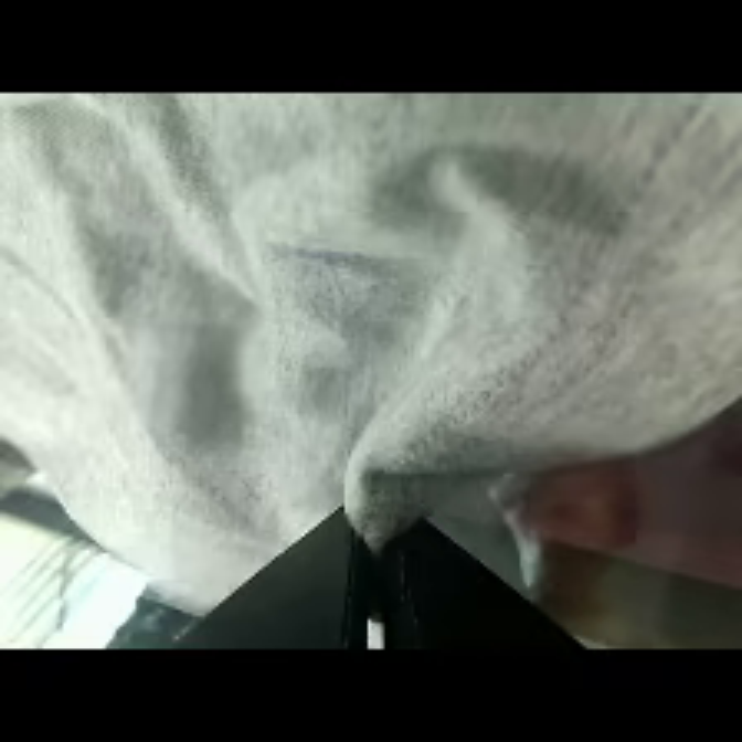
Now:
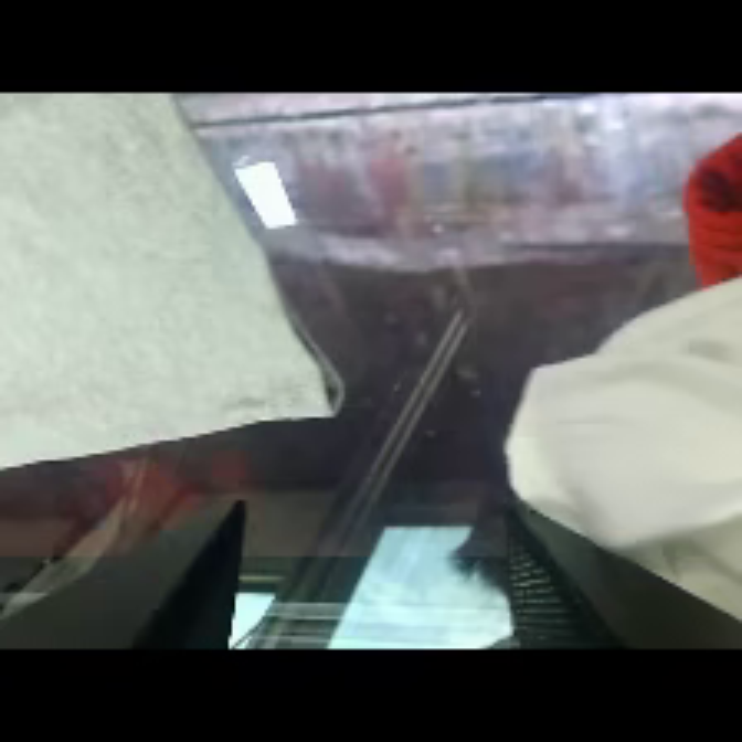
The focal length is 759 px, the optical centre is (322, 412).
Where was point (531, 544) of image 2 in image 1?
on the gripper
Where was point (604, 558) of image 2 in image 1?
on the gripper
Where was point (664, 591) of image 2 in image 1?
on the gripper
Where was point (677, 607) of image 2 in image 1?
on the gripper
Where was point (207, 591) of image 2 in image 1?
on the gripper
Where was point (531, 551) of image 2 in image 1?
on the gripper
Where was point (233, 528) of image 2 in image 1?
on the gripper
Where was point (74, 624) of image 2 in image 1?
on the gripper
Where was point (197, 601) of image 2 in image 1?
on the gripper
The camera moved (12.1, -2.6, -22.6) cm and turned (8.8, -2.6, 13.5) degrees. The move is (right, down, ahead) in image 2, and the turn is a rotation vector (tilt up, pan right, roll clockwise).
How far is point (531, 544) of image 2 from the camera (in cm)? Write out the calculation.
Match in image 1: it moves with the camera, so can't triangulate
Estimated depth ≈ 14.6 cm
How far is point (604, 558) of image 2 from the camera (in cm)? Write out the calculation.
Match in image 1: it moves with the camera, so can't triangulate
Estimated depth ≈ 12.9 cm
